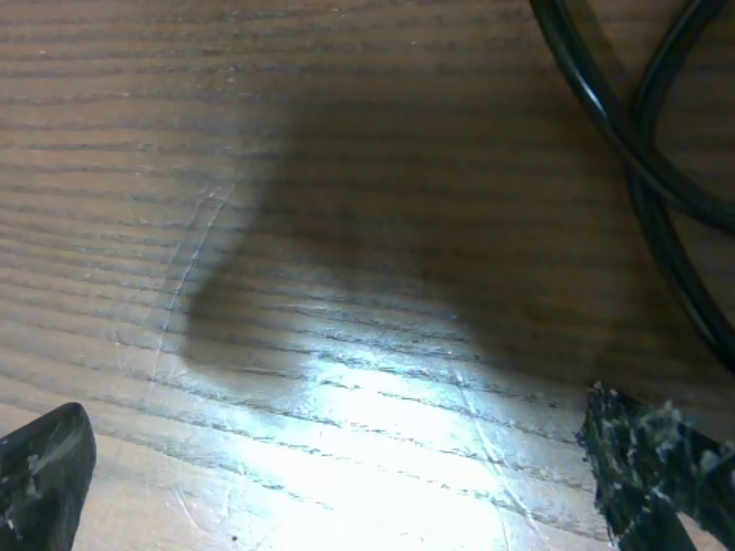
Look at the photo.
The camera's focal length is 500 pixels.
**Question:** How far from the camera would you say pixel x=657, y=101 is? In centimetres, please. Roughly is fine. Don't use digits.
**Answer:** nine centimetres

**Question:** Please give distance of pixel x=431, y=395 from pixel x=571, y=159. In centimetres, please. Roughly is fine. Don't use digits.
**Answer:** five centimetres

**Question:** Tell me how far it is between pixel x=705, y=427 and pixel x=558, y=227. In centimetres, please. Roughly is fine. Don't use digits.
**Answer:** five centimetres

